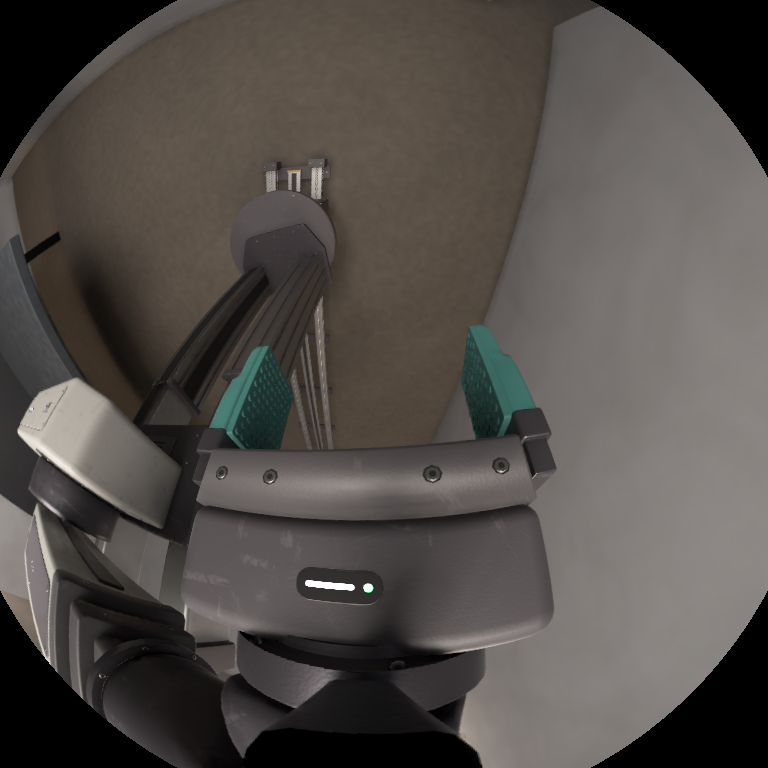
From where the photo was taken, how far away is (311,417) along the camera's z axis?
1970 mm

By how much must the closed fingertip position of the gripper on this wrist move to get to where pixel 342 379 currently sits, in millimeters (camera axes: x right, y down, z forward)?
(-264, -19, 1575)

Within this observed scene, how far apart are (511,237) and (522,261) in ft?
0.57

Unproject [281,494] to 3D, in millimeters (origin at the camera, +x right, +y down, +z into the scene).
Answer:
(-27, 29, 60)

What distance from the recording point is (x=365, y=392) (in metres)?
1.80

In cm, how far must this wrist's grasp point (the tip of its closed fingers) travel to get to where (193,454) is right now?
29.7

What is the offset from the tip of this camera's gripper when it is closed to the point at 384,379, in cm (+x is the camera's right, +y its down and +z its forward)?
(1.0, -1.9, 157.6)

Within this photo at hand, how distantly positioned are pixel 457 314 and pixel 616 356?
92.8 cm

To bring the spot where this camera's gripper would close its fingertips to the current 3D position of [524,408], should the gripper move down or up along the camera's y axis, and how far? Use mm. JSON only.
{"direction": "down", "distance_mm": 18}

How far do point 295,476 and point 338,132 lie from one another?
1207 mm

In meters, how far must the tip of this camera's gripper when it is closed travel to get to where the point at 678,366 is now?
0.65

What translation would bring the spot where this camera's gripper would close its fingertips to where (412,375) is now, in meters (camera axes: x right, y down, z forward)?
(0.190, -0.044, 1.551)

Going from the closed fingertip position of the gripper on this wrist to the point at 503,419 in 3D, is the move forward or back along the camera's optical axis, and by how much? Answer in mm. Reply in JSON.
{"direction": "back", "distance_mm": 52}

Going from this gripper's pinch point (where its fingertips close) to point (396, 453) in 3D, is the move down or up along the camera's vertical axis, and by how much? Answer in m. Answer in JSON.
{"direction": "down", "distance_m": 0.028}

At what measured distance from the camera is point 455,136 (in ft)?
2.28

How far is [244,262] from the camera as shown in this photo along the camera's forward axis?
860mm

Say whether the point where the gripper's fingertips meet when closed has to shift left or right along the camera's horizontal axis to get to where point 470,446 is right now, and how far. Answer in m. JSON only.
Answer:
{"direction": "right", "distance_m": 0.030}

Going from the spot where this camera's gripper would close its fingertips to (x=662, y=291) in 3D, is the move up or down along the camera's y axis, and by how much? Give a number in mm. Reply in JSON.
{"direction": "up", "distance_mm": 199}

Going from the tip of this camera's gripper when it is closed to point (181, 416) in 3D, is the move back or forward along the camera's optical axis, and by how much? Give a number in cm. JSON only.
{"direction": "forward", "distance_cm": 34.8}

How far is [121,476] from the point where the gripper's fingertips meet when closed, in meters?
0.28
